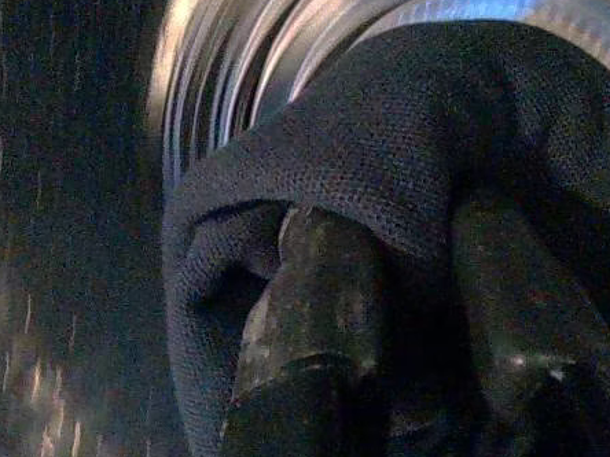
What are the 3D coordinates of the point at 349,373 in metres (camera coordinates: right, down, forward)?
(0.004, 0.014, 0.055)

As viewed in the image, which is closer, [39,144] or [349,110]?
[349,110]

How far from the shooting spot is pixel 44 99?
16.07 inches

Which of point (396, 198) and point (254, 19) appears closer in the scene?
point (396, 198)

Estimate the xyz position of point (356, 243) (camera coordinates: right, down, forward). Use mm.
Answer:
(6, 2, 67)

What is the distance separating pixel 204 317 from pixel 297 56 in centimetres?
45.3

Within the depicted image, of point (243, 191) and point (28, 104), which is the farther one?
point (28, 104)

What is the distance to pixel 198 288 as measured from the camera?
0.309 feet

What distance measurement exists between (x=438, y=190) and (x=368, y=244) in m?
0.012

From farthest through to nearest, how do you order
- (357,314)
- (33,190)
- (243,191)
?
(33,190) → (243,191) → (357,314)

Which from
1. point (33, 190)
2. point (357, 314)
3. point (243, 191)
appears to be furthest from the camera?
point (33, 190)

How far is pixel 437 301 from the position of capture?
0.070m

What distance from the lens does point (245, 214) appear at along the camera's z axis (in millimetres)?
88

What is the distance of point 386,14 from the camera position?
496mm

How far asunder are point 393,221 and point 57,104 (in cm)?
40.7

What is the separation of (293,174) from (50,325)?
1.101ft

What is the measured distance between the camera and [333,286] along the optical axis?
2.41 inches

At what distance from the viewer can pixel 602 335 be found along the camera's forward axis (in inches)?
2.27

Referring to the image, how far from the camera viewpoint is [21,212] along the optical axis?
38.5cm

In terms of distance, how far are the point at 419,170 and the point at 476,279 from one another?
1.6cm

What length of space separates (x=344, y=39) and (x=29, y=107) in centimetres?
27.1

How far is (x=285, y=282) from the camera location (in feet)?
0.211

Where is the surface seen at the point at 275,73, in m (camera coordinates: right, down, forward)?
(-0.027, -0.145, 0.518)
